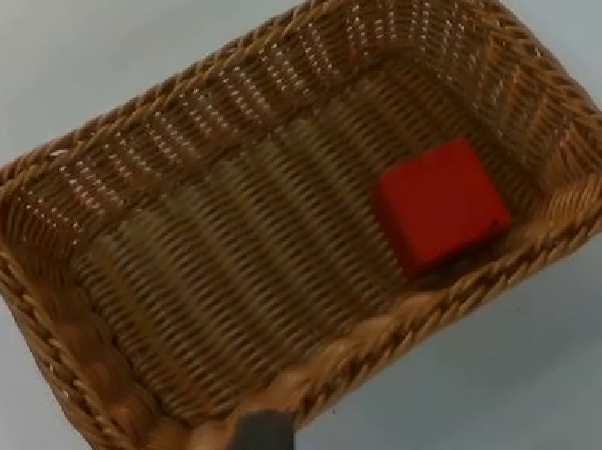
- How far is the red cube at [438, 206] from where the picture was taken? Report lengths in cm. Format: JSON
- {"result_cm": 44.2}
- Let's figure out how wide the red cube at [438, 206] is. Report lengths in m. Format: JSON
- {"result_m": 0.058}
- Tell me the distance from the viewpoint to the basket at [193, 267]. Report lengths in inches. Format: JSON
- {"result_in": 19.4}
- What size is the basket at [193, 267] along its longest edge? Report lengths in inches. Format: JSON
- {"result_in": 11.6}
